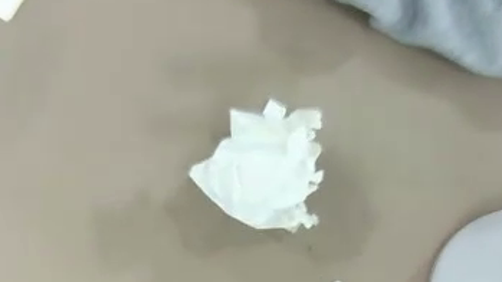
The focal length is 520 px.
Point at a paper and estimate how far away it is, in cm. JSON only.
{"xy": [259, 176], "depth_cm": 26.7}
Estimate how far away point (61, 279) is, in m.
0.305
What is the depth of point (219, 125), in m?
0.304
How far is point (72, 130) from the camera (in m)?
0.297
